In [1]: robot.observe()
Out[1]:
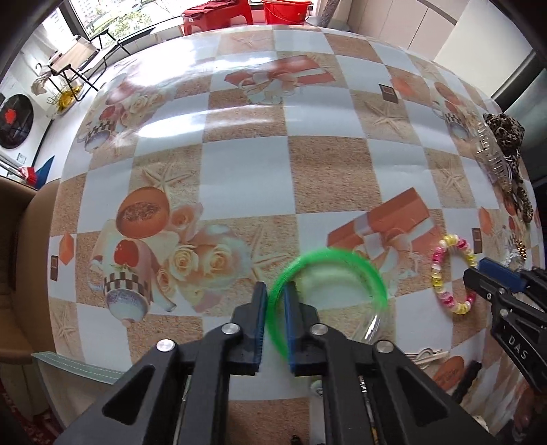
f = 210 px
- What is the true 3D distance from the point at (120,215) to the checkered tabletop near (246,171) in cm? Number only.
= 10.8
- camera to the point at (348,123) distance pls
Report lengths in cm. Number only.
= 15.5
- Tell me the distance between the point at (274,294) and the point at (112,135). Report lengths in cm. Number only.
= 21.7
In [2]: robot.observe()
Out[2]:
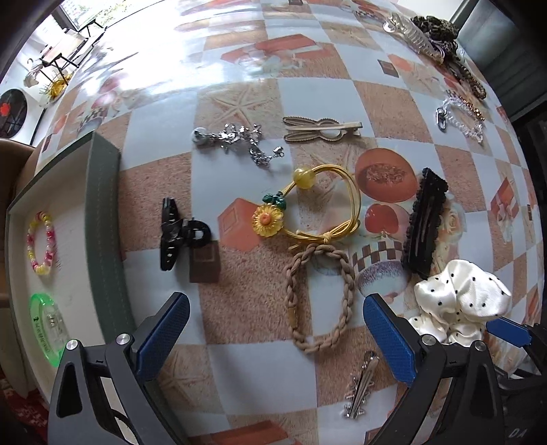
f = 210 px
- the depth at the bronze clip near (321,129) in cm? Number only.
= 13.1
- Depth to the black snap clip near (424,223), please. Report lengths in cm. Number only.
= 12.1
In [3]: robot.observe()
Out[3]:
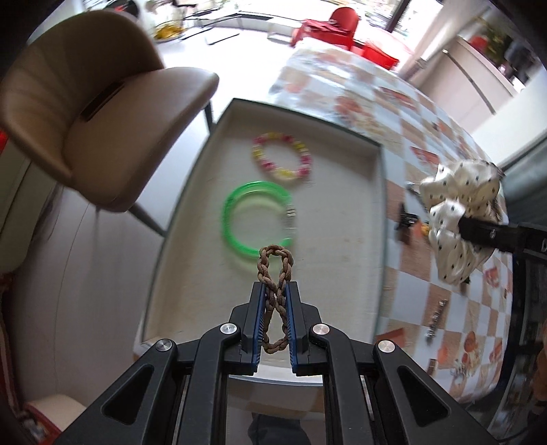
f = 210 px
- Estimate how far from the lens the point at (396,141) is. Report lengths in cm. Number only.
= 30.5
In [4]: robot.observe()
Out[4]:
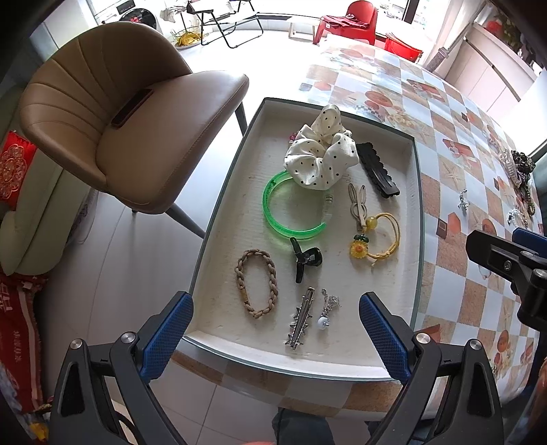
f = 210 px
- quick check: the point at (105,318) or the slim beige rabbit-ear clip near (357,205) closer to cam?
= slim beige rabbit-ear clip near (357,205)
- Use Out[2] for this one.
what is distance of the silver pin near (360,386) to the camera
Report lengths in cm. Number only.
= 11.1
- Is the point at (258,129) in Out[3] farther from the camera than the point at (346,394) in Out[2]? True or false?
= true
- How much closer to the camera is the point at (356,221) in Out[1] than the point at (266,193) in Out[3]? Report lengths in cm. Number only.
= 8.7
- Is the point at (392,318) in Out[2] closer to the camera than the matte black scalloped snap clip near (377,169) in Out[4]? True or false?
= true
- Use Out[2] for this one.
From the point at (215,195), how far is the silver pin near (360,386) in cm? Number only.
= 16.5
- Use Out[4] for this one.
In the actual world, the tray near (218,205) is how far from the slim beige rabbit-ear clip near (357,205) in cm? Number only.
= 14.7
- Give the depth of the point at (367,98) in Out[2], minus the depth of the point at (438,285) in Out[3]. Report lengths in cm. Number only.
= -10.2
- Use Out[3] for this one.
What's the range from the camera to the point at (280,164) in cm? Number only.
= 24.1
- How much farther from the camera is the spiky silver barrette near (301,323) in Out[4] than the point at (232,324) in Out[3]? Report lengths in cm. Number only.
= 10.9
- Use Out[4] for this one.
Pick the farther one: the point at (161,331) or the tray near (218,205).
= tray near (218,205)
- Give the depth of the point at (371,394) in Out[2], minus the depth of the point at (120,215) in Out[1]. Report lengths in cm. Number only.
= -2.4
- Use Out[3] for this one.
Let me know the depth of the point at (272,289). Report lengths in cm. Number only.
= 12.5
